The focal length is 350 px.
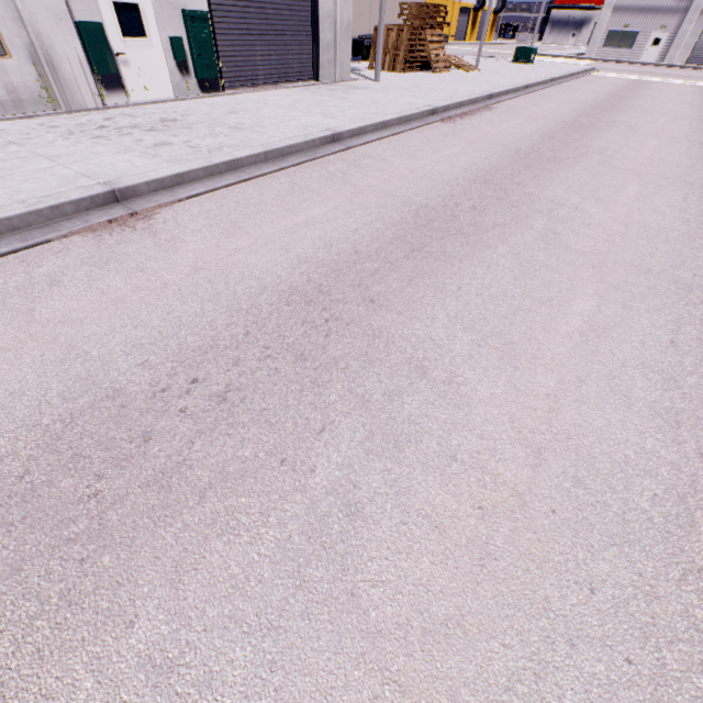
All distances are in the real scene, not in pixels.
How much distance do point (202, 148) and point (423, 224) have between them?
14.8 feet

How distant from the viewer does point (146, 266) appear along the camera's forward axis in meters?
3.98

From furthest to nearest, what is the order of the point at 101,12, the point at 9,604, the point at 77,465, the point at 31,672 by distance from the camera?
the point at 101,12
the point at 77,465
the point at 9,604
the point at 31,672

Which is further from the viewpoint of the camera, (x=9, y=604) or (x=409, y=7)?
(x=409, y=7)

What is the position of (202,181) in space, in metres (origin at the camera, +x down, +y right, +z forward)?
(-2.82, -2.47, 5.84)

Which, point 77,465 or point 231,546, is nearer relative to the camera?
point 231,546

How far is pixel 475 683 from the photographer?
5.12ft

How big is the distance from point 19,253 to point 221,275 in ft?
7.94

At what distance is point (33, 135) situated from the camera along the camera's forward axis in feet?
22.1

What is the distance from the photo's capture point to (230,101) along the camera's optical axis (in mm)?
10234

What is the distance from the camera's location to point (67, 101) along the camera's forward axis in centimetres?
871

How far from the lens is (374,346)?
10.4 ft

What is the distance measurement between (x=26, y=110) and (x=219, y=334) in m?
10.0

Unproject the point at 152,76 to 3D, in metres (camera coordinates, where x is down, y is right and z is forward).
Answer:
(-7.92, -5.74, 10.12)

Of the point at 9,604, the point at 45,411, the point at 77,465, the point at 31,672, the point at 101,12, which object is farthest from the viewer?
the point at 101,12

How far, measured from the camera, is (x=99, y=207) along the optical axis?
4879mm

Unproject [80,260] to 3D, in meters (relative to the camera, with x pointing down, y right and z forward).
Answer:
(-1.03, -3.08, 4.00)

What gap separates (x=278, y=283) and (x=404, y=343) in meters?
1.57

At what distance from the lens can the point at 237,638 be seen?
1640mm

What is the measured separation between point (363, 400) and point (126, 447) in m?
1.64

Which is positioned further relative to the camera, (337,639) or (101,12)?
(101,12)

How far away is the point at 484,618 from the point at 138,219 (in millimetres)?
5716

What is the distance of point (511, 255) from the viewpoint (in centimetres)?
455
